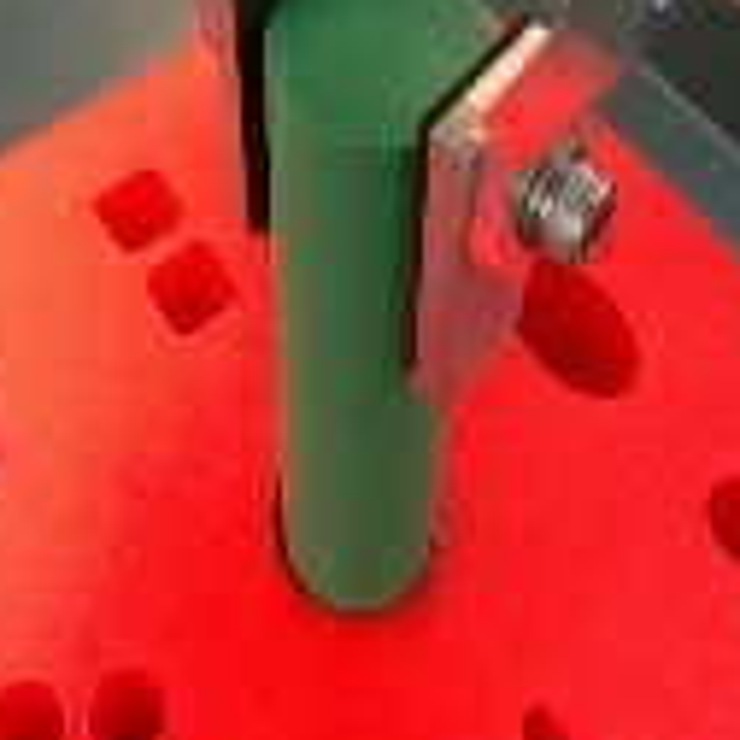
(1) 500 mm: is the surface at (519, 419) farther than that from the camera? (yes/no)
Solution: no
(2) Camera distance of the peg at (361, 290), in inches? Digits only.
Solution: 5.2
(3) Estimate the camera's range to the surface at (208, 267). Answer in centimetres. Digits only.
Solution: 23.3
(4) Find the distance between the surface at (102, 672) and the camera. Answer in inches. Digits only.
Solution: 7.0
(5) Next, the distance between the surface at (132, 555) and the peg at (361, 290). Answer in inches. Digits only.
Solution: 3.3
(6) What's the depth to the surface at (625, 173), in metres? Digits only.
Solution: 0.254
